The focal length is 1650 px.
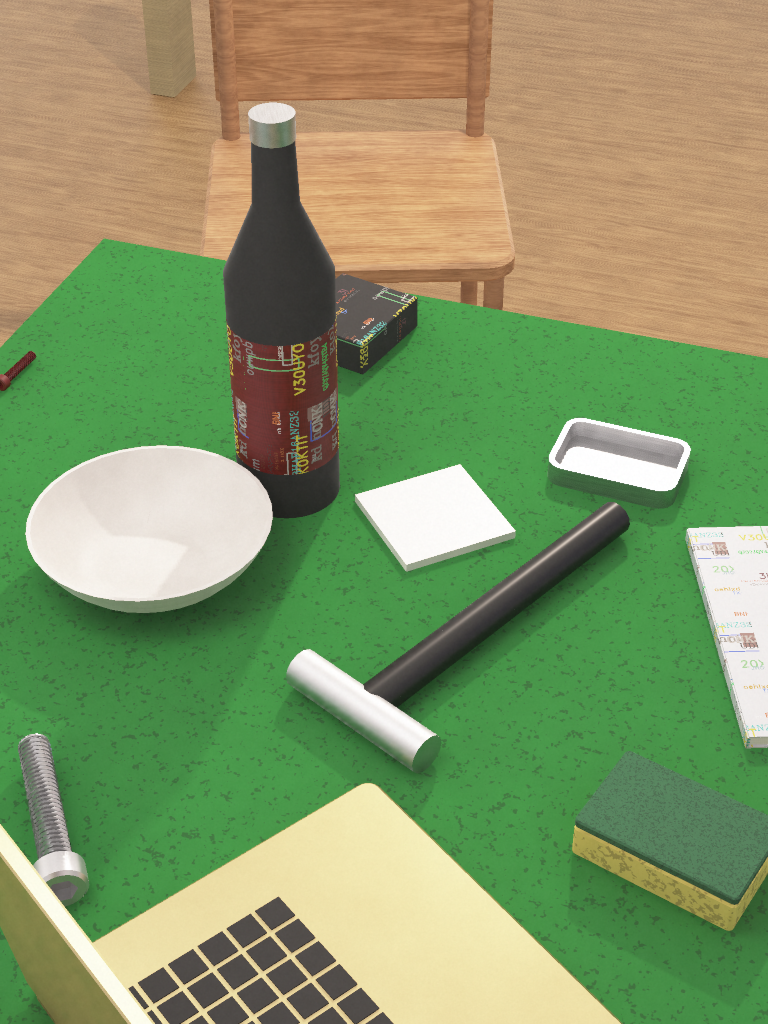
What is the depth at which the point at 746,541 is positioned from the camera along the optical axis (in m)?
1.17

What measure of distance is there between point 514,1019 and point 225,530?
0.44m

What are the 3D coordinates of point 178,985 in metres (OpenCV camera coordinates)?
(-0.110, 0.253, 0.879)

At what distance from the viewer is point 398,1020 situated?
86.2 centimetres

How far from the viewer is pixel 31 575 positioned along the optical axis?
1155 millimetres

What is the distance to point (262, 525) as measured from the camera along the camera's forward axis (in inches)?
44.92

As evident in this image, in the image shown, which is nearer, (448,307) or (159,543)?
(159,543)

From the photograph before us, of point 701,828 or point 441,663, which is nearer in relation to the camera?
point 701,828

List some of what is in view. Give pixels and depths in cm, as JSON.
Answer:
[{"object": "bolt", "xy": [50, 822], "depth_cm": 95.1}, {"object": "tile", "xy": [434, 517], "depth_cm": 119.4}]

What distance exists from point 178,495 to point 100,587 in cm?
9.9

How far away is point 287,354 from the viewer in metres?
1.11

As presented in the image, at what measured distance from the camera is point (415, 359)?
1365 mm

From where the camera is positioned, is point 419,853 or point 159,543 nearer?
point 419,853

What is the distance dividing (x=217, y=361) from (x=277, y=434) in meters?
0.23

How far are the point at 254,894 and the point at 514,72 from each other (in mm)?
3185

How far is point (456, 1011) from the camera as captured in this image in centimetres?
86.6

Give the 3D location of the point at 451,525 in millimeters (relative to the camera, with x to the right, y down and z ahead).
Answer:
(49, 10, 1187)

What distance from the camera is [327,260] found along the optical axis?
1106 millimetres
